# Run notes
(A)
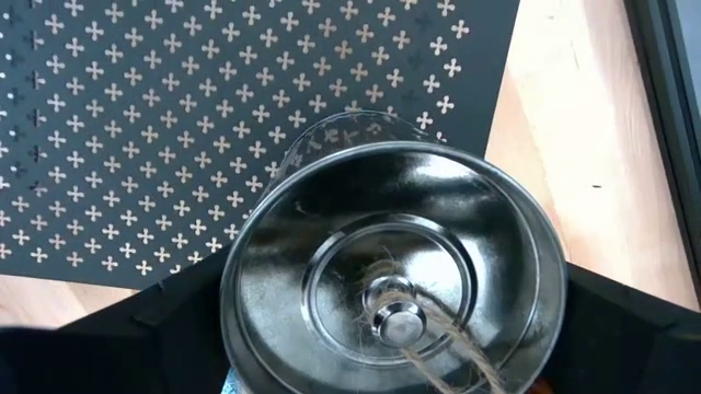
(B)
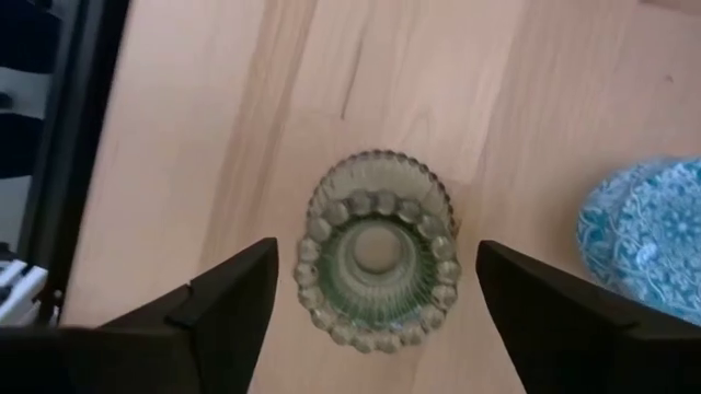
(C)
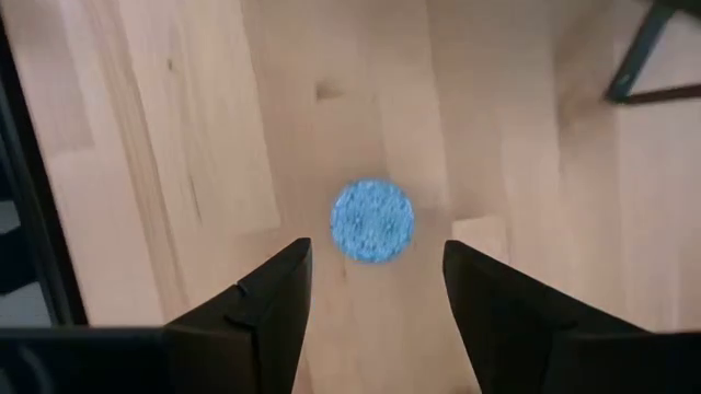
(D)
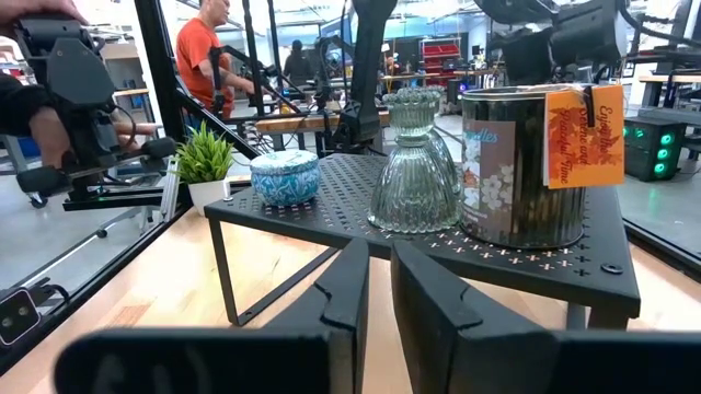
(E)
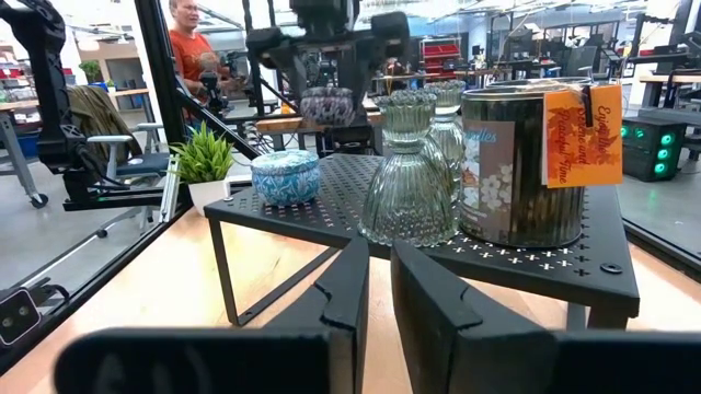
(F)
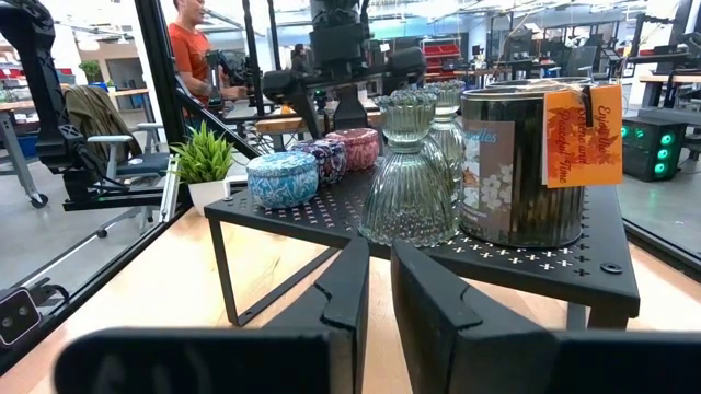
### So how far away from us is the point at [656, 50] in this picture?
125.7 inches or so.

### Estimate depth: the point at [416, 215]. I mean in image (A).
Estimated at 3.2 inches.

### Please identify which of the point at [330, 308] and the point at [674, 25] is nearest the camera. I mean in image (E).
That would be the point at [330, 308].

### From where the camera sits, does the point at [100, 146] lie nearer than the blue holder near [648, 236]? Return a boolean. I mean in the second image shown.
False

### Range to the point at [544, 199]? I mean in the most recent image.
8.0 inches from the camera.

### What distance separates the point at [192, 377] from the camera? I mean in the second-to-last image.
The camera is 1.4 inches from the point at [192, 377].

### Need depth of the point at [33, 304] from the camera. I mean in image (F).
14.9 inches from the camera.

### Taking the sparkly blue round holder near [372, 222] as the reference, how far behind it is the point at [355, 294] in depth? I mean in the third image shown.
Just about 1.9 inches.

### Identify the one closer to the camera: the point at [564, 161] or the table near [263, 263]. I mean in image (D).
It looks like the point at [564, 161] is nearer.

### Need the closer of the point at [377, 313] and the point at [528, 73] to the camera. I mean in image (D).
Should be the point at [377, 313].

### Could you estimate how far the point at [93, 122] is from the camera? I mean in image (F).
Looks like 99.0 inches.

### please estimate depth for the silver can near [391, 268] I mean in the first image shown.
Approximately 3.3 inches.

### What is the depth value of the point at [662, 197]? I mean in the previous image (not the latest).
Approximately 112.9 inches.

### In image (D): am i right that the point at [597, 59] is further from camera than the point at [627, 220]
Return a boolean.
False

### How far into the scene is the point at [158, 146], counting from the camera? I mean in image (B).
That's 7.0 inches.

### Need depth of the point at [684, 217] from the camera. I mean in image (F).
Looks like 98.9 inches.

